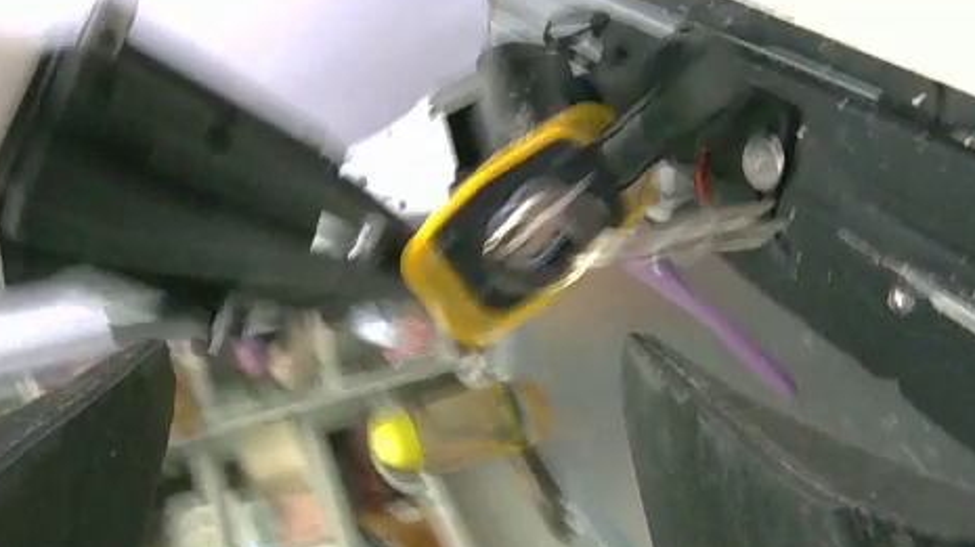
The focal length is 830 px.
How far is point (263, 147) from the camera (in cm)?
23.1
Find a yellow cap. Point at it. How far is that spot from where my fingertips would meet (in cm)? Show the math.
Where the fingertips would meet: at (397, 352), depth ≈ 14.9 cm
Yellow cap: at (395, 447), depth ≈ 79.4 cm
Forward = object depth - fingertip depth = 79.4 - 14.9 = 64.5 cm
Right of the fingertips ≈ -2.9 cm
Down from the fingertips ≈ 17.7 cm
Total distance = √(forward² + right² + down²) = √(64.5² + (-2.9)² + 17.7²) = 66.9 cm
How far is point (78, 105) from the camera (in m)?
0.210
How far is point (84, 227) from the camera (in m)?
0.212
